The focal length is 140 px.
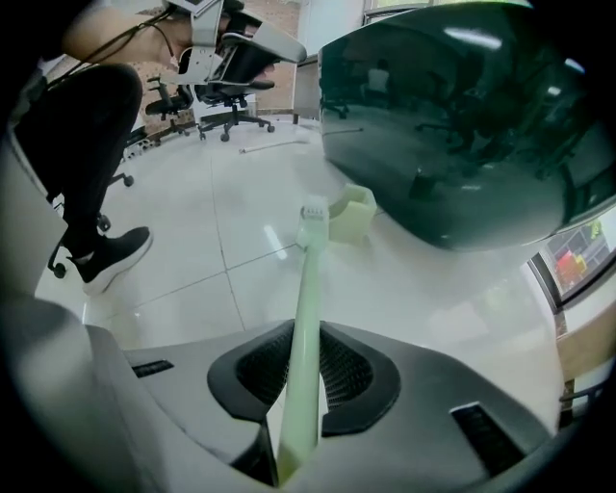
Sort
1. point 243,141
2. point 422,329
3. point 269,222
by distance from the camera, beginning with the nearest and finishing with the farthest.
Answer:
point 422,329, point 269,222, point 243,141

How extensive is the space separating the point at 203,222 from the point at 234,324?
0.50 metres

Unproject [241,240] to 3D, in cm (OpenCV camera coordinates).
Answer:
(-25.3, -2.0, 56.9)

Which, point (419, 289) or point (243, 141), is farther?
point (243, 141)

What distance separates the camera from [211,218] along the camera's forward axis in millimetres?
639

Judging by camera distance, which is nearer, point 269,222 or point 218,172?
point 269,222

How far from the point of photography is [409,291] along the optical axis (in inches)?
18.51

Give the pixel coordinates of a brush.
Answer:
[306, 319]

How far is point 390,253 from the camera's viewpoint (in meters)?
0.58

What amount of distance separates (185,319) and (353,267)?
0.60 meters

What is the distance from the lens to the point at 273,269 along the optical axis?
0.50 meters

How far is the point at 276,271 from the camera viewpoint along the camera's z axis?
19.40 inches

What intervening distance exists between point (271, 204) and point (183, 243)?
1.485ft

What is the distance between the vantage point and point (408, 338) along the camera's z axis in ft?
1.19

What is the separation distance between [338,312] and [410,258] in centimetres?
42.3

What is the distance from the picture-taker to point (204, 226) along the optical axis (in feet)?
1.97

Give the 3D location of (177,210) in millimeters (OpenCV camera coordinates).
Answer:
(-708, -196, 666)

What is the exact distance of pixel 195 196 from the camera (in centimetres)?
74.5
